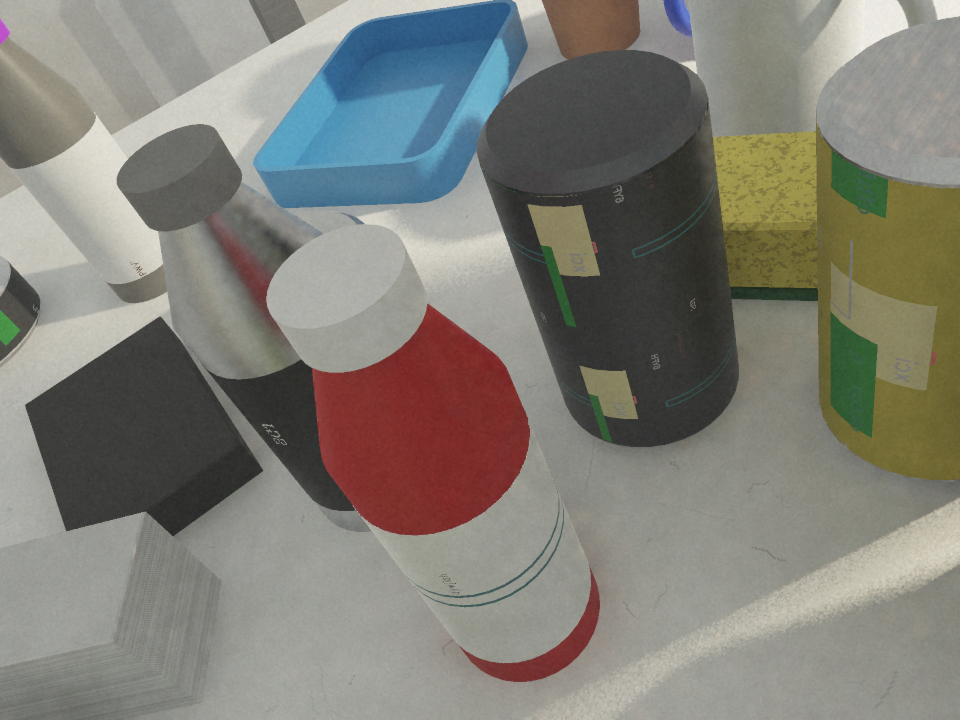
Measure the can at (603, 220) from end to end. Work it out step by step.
Real span ≈ 13.1 cm
Edge pixels: (584, 55), (629, 446)
Span in pixels = √((629 − 584)² + (446 − 55)²) = 394 px
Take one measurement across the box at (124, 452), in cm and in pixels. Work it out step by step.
Real span ≈ 7.6 cm
Edge pixels: (55, 498), (214, 395)
Span in pixels = √((214 − 55)² + (498 − 395)²) = 189 px
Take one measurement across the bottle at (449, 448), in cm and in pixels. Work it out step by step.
Real span ≈ 4.6 cm
Edge pixels: (345, 494), (526, 416)
Span in pixels = √((526 − 345)² + (494 − 416)²) = 197 px
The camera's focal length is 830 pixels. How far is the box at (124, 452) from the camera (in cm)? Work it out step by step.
Distance from the camera = focal length × real span ÷ span in pixels = 830 × 7.6 ÷ 189 = 33.4 cm
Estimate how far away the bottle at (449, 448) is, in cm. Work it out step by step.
Distance from the camera = focal length × real span ÷ span in pixels = 830 × 4.6 ÷ 197 = 19.4 cm
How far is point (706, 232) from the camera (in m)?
0.24
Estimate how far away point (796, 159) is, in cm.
31.9
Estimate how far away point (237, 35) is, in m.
2.10
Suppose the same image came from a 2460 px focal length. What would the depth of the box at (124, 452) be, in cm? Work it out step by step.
Distance from the camera = focal length × real span ÷ span in pixels = 2460 × 7.6 ÷ 189 = 98.9 cm
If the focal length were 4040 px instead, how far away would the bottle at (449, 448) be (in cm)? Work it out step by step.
Distance from the camera = focal length × real span ÷ span in pixels = 4040 × 4.6 ÷ 197 = 94.3 cm
